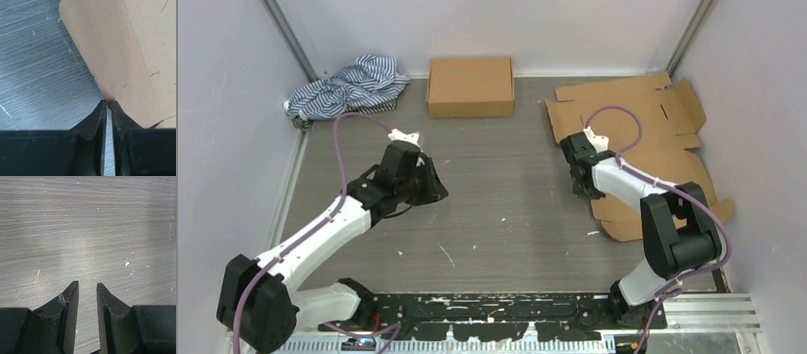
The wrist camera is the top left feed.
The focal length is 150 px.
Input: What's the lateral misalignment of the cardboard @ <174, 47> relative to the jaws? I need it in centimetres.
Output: 7.1 cm to the right
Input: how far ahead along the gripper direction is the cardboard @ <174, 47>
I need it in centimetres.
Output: 5.1 cm
